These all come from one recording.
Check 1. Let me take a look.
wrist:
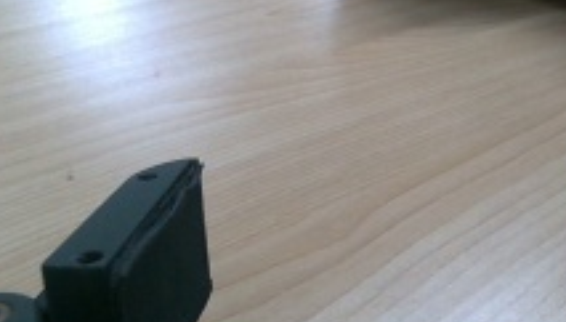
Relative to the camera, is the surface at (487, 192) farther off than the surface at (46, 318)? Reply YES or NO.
YES
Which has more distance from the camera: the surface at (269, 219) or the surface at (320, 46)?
The surface at (320, 46)
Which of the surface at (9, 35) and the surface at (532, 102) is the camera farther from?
The surface at (9, 35)
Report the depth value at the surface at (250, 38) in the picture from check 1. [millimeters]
332 millimeters
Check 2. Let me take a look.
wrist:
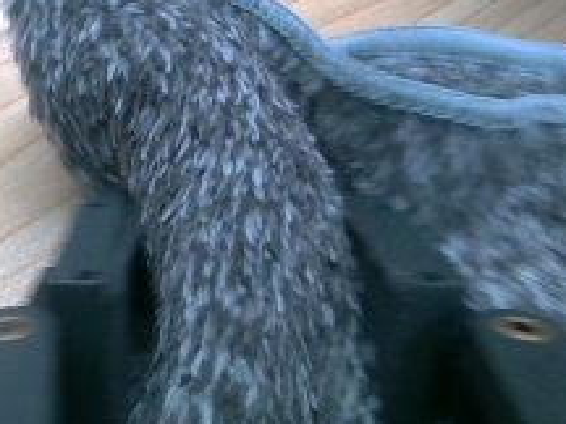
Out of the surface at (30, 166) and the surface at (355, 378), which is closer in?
The surface at (355, 378)
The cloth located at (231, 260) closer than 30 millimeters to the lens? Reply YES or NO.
NO
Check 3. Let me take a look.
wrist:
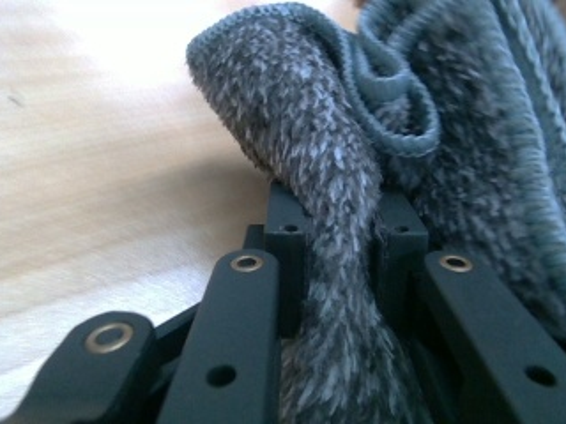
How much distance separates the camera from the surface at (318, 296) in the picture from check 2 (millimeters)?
83 millimeters
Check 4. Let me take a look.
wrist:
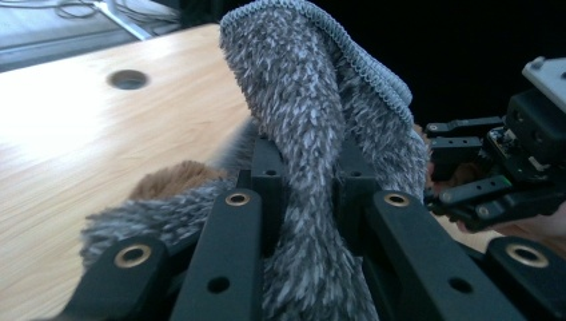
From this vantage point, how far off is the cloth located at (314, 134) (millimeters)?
92 millimeters
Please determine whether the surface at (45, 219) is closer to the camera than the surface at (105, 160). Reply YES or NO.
YES
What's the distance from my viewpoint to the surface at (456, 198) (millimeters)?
206 millimeters
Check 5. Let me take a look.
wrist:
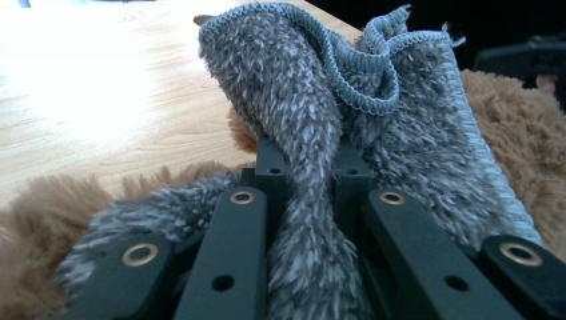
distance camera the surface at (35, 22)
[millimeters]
313 millimeters
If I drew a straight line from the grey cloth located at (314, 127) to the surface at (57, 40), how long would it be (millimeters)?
341 millimeters
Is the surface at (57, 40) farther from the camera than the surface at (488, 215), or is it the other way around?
The surface at (57, 40)
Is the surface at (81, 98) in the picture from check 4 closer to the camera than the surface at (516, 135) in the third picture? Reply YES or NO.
NO
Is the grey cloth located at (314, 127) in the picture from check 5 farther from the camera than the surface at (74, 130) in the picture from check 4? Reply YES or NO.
NO
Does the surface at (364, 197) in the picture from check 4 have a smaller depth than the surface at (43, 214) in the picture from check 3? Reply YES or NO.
YES
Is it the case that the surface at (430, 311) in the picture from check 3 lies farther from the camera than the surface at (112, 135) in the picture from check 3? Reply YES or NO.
NO
